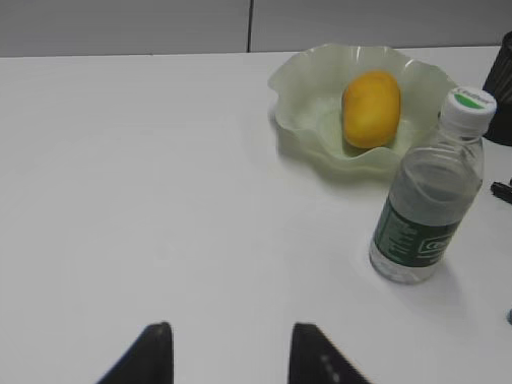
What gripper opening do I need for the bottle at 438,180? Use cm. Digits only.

5.6

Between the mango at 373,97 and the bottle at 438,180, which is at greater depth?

mango

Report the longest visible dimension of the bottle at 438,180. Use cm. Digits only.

16.7

